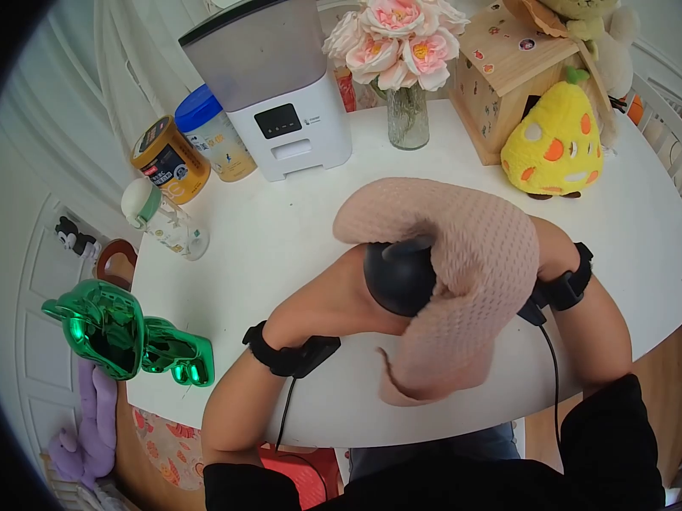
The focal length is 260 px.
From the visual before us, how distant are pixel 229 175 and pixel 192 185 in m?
0.105

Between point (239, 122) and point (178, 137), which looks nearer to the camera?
point (239, 122)

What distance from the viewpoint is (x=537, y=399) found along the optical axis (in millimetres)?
230

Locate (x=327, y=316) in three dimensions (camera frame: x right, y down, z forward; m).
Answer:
(-0.012, 0.051, 0.217)

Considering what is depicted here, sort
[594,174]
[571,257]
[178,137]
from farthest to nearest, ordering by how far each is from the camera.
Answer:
[178,137]
[594,174]
[571,257]

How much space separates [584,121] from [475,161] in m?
0.209

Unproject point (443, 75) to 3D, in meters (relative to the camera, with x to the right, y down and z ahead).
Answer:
(0.123, -0.233, 0.260)

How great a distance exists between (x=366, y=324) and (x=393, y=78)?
0.275 m

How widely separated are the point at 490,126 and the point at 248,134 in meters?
0.385

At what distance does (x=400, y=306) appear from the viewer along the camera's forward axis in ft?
0.616

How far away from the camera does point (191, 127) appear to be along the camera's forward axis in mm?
364

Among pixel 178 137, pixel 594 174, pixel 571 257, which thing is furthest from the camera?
pixel 178 137

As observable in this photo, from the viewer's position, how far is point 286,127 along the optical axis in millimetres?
354

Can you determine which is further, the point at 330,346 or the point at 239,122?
the point at 239,122

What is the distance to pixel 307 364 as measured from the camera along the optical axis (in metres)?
0.286

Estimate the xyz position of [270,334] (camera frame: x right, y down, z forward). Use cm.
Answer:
(-6.6, 7.2, 22.9)

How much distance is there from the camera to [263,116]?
0.335 meters

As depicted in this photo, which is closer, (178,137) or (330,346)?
(330,346)

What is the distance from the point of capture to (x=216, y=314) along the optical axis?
388 millimetres

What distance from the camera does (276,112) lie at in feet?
1.082

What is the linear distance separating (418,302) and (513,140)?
0.293 m

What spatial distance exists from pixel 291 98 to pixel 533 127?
0.341 m

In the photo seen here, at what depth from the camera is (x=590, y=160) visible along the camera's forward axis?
23.1 centimetres
